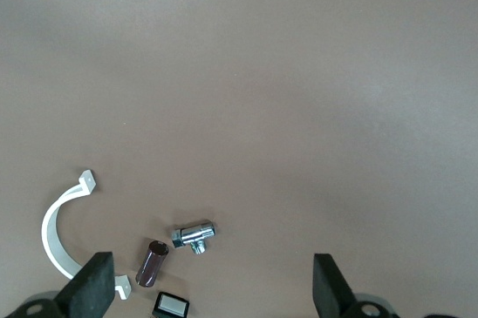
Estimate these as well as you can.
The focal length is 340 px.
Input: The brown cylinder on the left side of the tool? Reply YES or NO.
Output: YES
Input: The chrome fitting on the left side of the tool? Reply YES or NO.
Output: YES
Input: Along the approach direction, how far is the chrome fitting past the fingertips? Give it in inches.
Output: 11.5 inches
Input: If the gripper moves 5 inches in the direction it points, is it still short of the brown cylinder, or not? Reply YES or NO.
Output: YES
